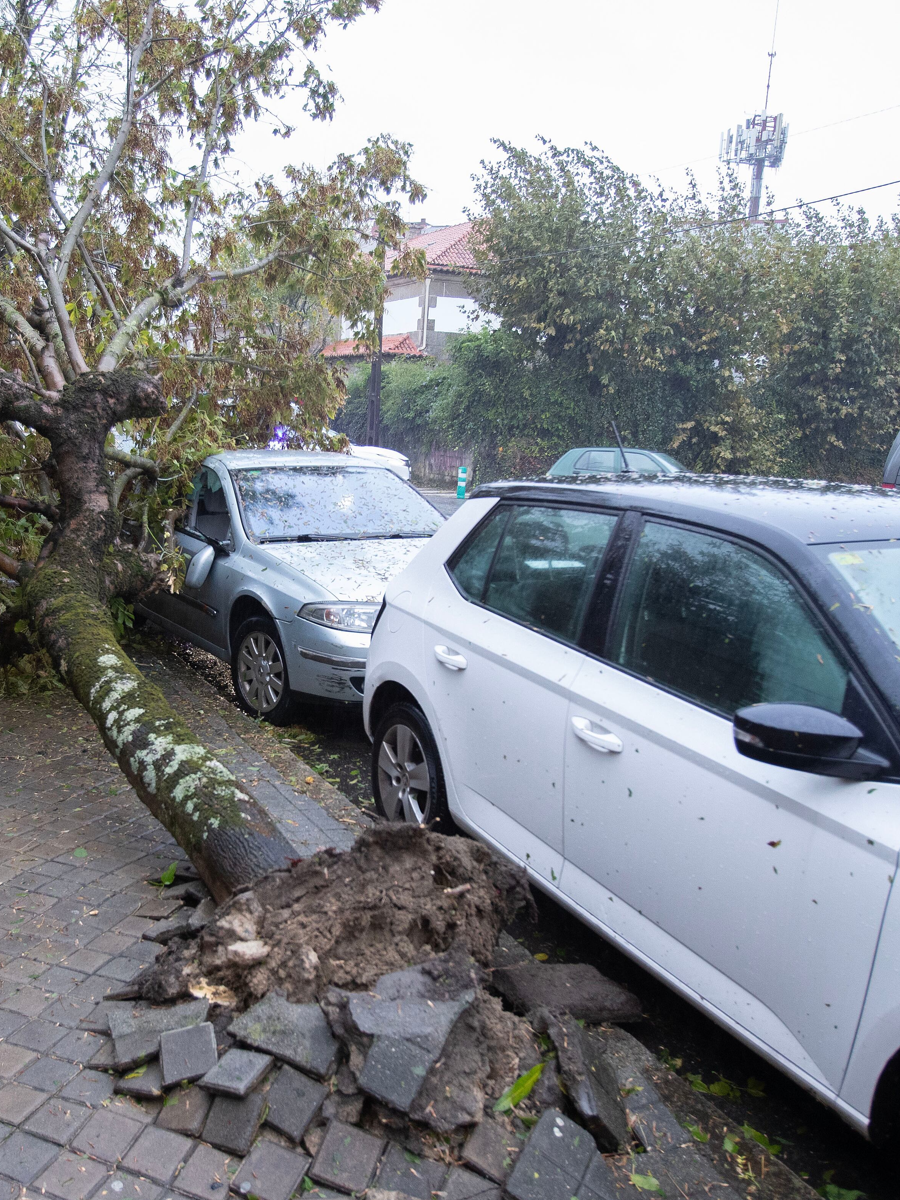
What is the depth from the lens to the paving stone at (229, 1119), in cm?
277.1
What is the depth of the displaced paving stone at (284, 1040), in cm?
294.5
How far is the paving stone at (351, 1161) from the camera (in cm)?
267.0
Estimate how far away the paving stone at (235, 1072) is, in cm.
284.8
